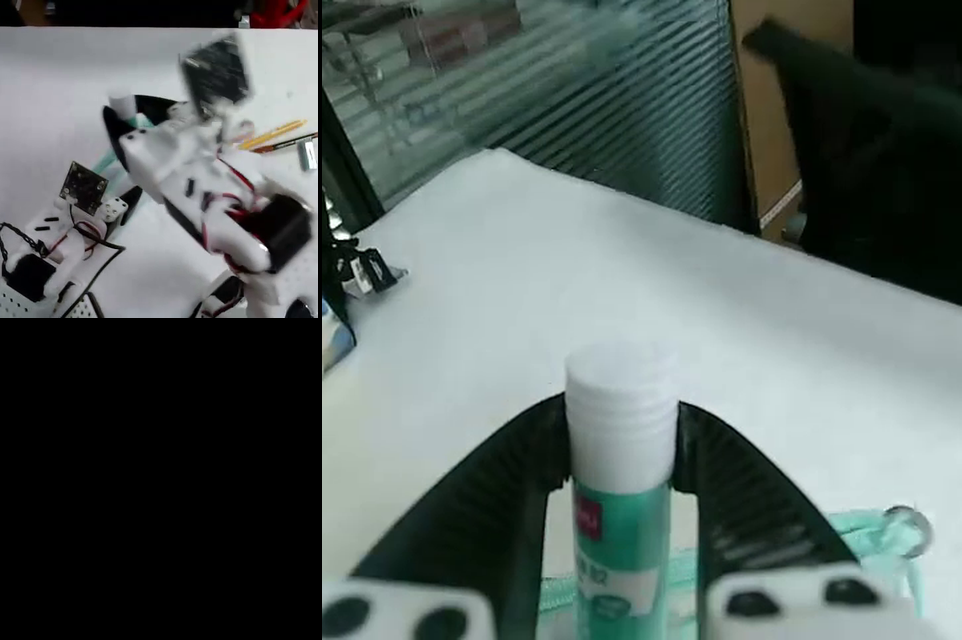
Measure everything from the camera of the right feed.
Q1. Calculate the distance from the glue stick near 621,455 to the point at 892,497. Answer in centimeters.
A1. approximately 35.0 centimeters

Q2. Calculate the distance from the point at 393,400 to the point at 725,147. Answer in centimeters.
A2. approximately 98.3 centimeters

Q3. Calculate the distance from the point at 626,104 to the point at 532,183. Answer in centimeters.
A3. approximately 39.0 centimeters

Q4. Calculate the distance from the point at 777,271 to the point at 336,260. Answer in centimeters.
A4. approximately 40.7 centimeters

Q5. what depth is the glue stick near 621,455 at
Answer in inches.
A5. approximately 4.7 inches

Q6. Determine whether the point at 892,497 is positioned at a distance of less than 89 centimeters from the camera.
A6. yep

